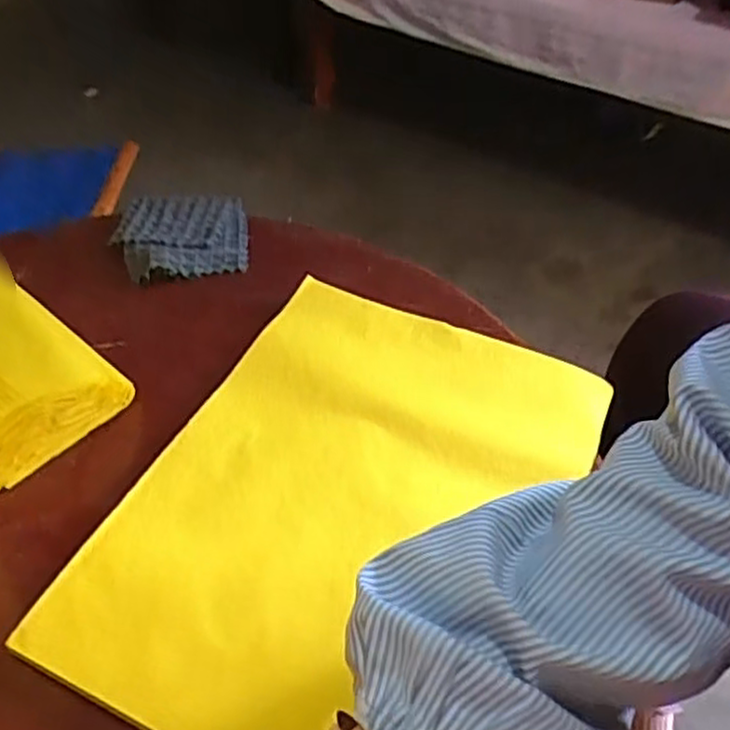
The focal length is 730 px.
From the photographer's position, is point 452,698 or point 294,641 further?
point 294,641

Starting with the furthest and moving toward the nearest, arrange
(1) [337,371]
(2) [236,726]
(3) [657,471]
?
(1) [337,371], (2) [236,726], (3) [657,471]

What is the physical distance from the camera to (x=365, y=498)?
1.599 feet

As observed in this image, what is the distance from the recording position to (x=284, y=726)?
1.263 ft

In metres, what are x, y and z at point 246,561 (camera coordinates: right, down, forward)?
(-0.073, 0.121, 0.452)

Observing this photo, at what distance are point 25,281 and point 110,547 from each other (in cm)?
31.5

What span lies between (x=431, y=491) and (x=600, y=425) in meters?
0.138

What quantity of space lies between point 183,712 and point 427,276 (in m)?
0.400

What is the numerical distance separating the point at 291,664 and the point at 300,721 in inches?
1.21

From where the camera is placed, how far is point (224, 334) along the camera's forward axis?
622 mm

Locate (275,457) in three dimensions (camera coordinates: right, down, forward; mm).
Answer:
(-62, 64, 507)

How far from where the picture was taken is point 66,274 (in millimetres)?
661

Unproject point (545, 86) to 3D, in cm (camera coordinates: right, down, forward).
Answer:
(34.1, -52.8, 139.0)

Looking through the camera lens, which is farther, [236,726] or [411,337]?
[411,337]

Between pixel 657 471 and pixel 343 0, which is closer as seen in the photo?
pixel 657 471

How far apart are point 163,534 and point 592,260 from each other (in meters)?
1.212

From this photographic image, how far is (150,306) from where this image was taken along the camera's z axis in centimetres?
63.1

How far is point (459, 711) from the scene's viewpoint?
28.6cm

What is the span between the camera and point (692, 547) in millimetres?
301

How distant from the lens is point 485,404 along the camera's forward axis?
1.762ft

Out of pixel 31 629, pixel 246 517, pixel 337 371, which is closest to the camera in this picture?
pixel 31 629

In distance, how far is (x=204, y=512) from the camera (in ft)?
1.556

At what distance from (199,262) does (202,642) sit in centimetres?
36.7
